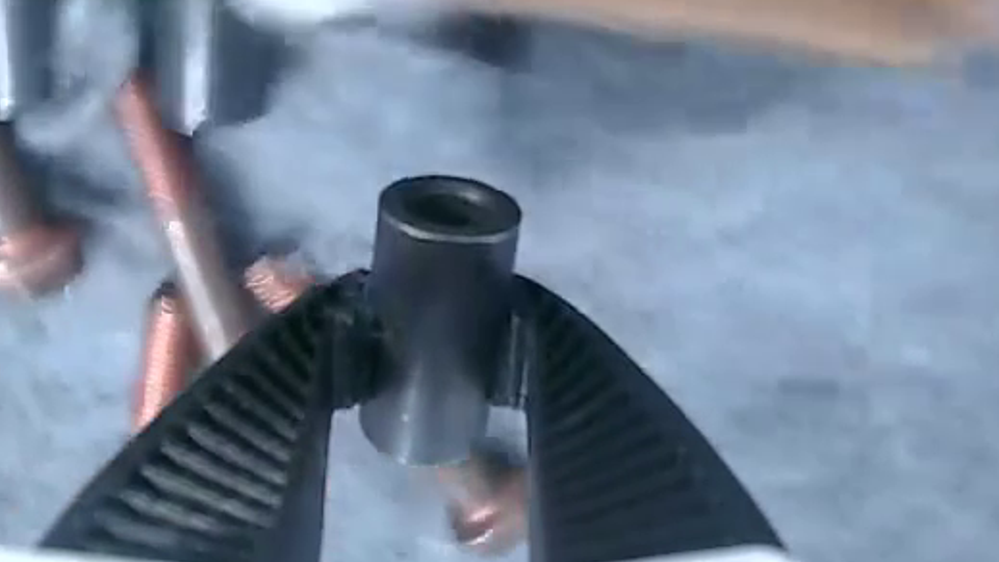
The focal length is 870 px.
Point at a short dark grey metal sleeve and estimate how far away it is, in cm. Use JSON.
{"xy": [445, 231], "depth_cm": 10.9}
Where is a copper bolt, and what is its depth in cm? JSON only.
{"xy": [31, 256], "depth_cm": 15.9}
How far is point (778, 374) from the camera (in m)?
0.169
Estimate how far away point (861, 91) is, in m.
0.147
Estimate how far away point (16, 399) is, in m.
0.179
